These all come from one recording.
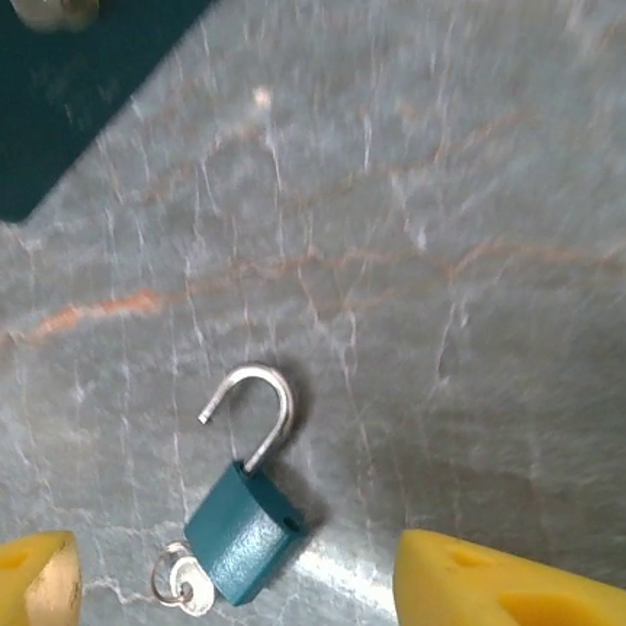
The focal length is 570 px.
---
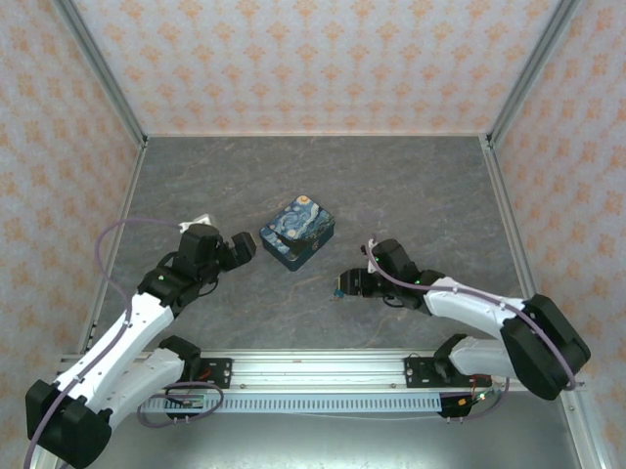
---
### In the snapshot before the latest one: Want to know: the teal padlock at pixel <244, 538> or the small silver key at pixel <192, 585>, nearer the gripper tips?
the teal padlock

